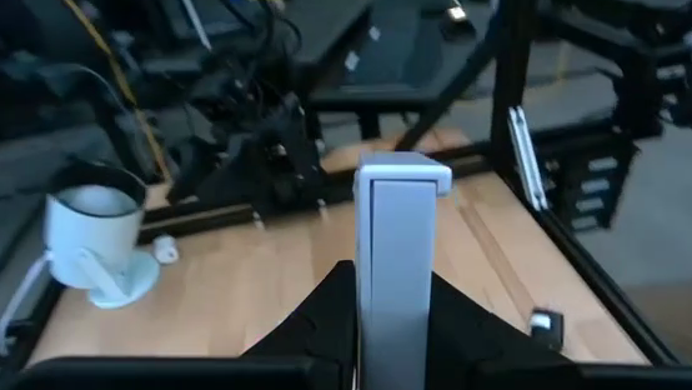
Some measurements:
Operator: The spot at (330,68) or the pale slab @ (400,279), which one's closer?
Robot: The pale slab @ (400,279)
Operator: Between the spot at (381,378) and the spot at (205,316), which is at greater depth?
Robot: The spot at (205,316)
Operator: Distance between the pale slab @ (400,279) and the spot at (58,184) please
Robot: 54.4 cm
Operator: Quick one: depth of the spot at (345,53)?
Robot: 100.2 cm
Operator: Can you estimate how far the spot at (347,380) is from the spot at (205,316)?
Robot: 51.9 cm
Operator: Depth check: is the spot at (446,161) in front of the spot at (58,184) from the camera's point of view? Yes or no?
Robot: No
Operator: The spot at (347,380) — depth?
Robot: 6.5 cm
